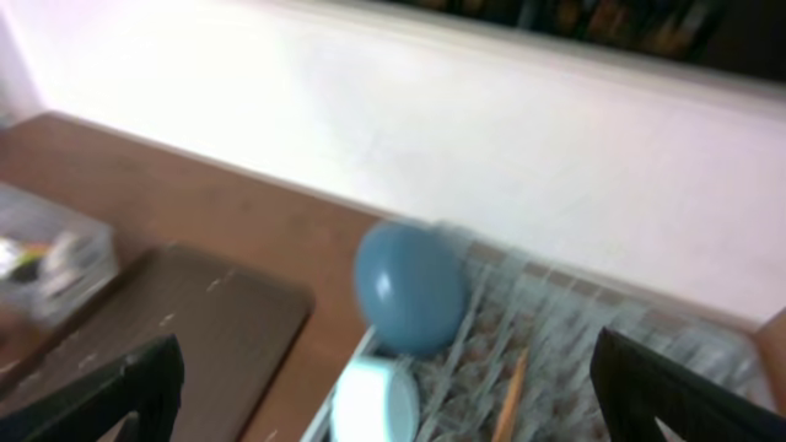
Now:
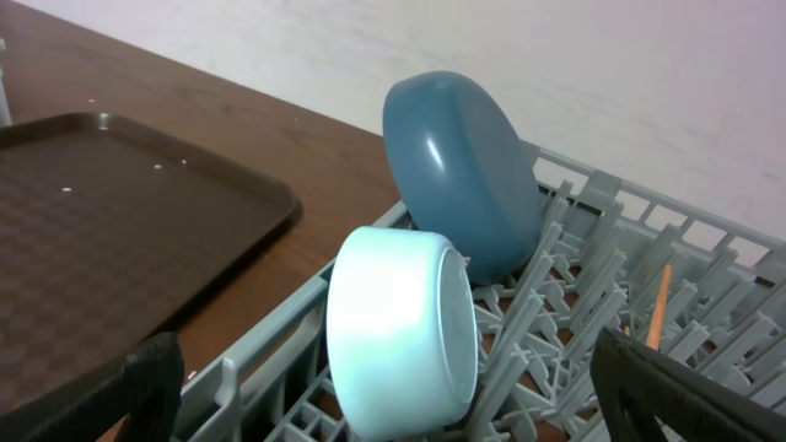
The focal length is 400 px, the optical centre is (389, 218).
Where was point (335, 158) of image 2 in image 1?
[331, 241]
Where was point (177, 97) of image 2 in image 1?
[207, 203]
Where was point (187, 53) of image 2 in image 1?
[202, 150]
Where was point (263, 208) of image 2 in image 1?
[289, 306]
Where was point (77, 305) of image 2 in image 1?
[206, 404]
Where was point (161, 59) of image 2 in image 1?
[182, 157]
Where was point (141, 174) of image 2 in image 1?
[207, 294]
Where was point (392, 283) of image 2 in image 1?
[365, 405]
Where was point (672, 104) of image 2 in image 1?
[565, 184]
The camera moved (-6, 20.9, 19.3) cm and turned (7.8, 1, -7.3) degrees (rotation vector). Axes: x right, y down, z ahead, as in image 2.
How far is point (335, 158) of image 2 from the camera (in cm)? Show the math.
Same point in image 1: (331, 241)
Lens distortion: small
Corrected for the turn = (331, 241) rotated by (-7.8, -1, 7.3) degrees = (317, 288)
Disparity in y = 288 - 158 = 130 px
Pixels from centre = 288 - 218 = 70 px
Depth = (focal length * move down - pixels from centre * move ahead) / disparity = (400 * 20.9 - 70 * 19.3) / 130 = (8360 - 1351) / 130 = 7009 / 130 = 53.9 cm
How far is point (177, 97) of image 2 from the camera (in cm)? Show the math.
Same point in image 1: (207, 203)
Lens distortion: small
Corrected for the turn = (207, 203) rotated by (-7.8, -1, 7.3) degrees = (198, 234)
Disparity in y = 234 - 97 = 137 px
Pixels from centre = 234 - 218 = 16 px
Depth = (focal length * move down - pixels from centre * move ahead) / disparity = (400 * 20.9 - 16 * 19.3) / 137 = (8360 - 308.8) / 137 = 8051.2 / 137 = 58.8 cm
